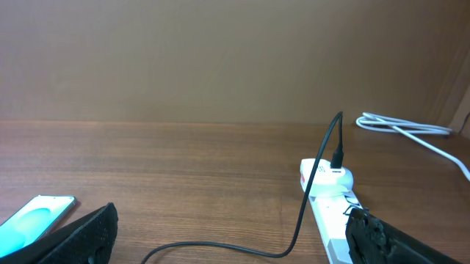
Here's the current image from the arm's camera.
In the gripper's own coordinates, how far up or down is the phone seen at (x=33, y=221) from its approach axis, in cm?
17.4 centimetres down

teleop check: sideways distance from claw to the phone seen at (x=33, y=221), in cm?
27.3 centimetres left

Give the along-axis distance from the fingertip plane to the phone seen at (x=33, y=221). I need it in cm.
16.8 centimetres

